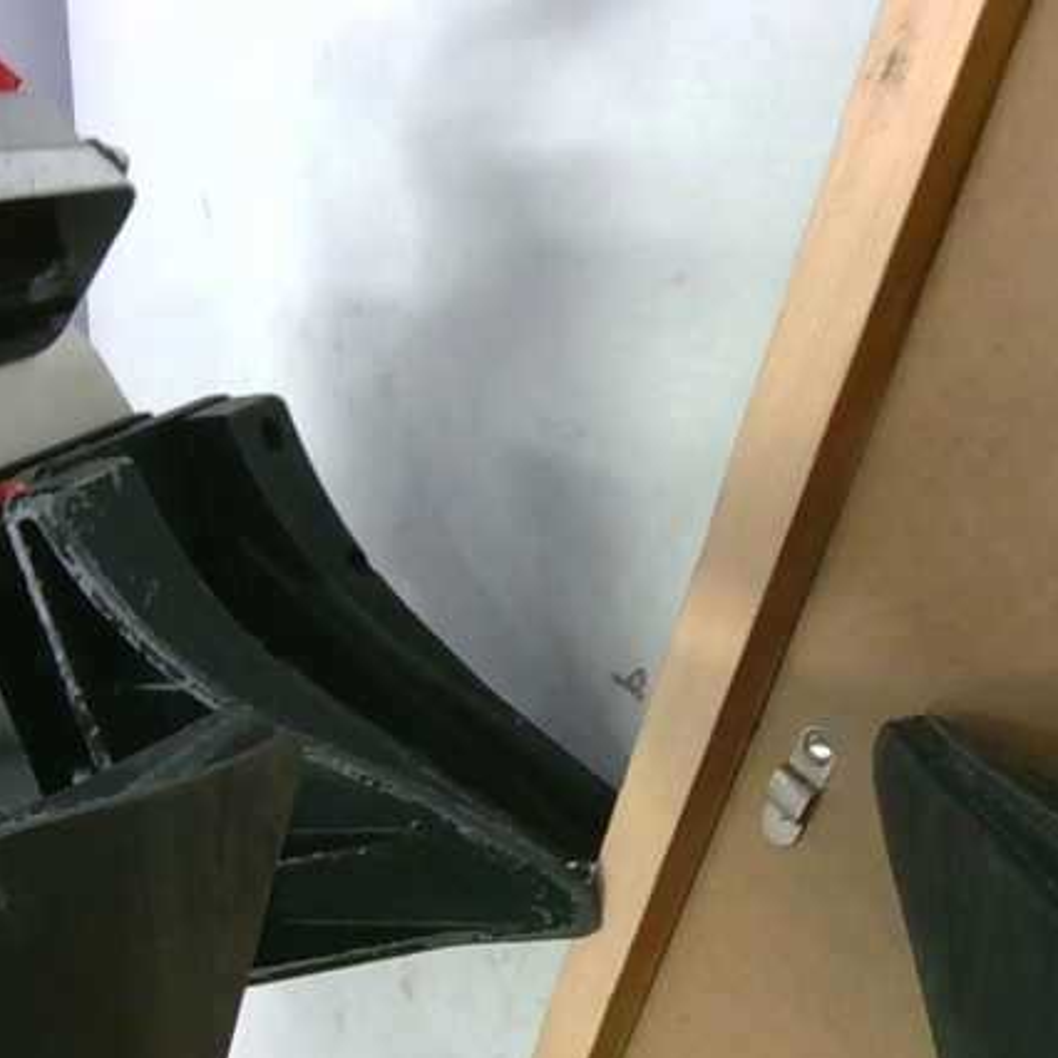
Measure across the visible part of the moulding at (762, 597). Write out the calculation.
Physical size ≈ 1.7 cm
Opposite edges: (695, 572), (799, 611)
Apparent size = √((799 - 695)² + (611 - 572)²) = 111 px
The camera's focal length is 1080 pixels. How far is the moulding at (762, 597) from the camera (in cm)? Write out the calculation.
Depth = focal length · physical size / apparent size = 1080 · 1.7 / 111 = 16.5 cm
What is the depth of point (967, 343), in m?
0.139
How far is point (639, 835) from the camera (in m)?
0.193
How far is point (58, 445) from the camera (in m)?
0.205
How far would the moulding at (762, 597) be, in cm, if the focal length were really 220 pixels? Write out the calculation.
Depth = focal length · physical size / apparent size = 220 · 1.7 / 111 = 3.4 cm
